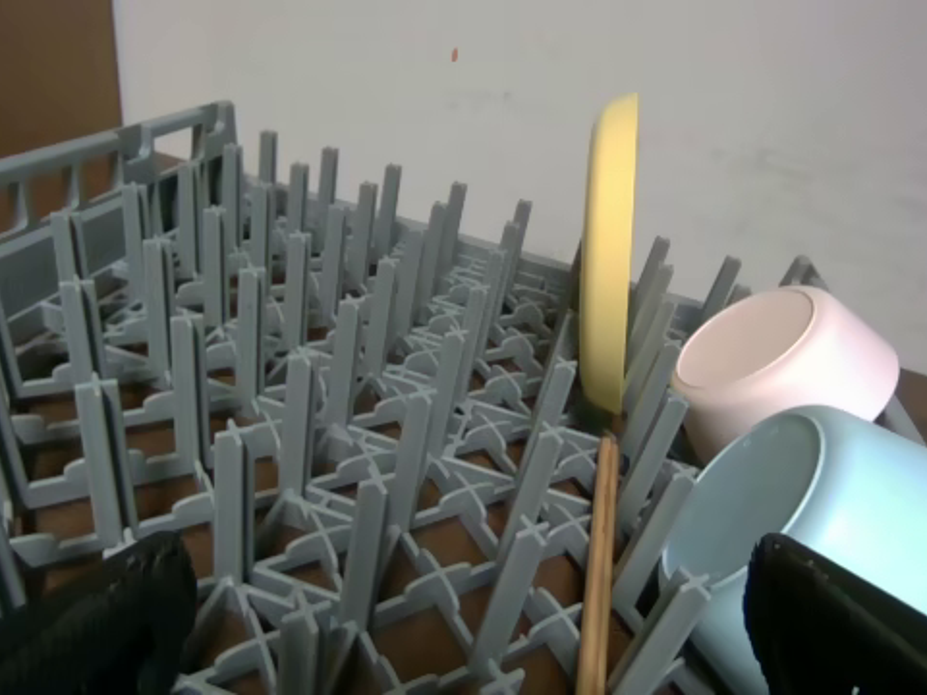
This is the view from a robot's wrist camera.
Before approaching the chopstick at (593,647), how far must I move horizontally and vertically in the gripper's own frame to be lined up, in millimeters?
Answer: 52 to the right / 140 down
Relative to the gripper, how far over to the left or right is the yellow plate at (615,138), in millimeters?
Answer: 70 to the right
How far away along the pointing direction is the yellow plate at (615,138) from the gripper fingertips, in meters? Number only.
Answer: 0.233
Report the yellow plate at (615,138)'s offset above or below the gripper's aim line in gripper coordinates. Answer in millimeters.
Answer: 33 up
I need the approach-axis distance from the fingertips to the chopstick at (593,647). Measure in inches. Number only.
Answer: 3.8
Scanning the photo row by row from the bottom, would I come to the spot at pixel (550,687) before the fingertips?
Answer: yes
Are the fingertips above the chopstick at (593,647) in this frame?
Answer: yes
